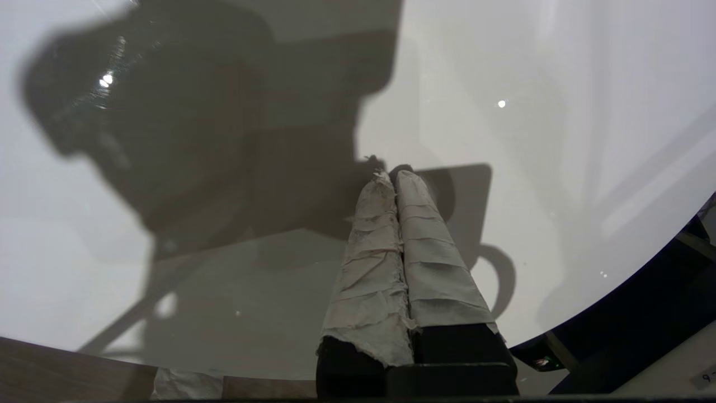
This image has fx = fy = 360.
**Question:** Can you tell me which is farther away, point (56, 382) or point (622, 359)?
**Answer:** point (56, 382)

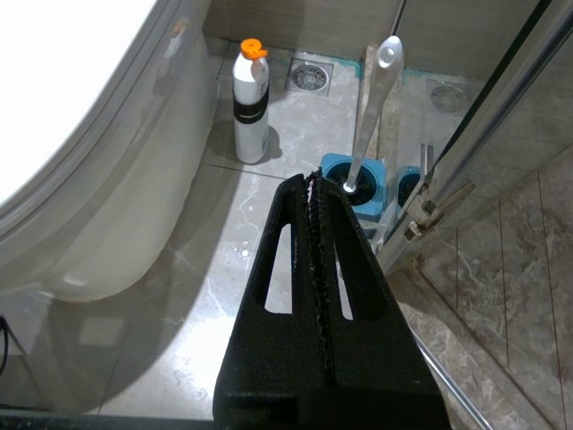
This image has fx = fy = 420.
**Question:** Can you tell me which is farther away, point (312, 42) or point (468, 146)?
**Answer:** point (312, 42)

